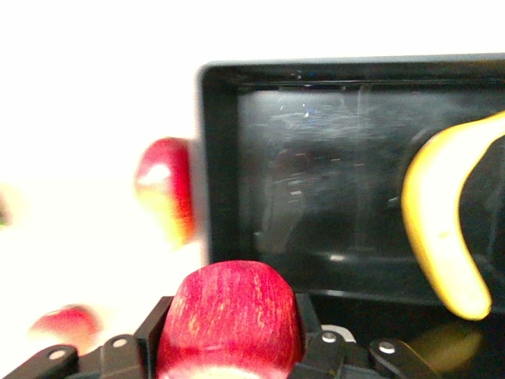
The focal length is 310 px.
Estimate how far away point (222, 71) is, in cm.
21.4
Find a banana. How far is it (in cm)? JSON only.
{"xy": [438, 230], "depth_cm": 25.7}
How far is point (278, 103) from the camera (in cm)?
28.6
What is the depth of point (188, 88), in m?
0.297
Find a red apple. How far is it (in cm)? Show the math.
Position in the image: (233, 308)
Endpoints: (166, 319), (299, 319)
Span in pixels = 299 - 166 = 133 px
Actual span ≈ 5.6 cm
Distance from the camera = focal length × actual span / span in pixels = 310 × 5.6 / 133 = 13.1 cm
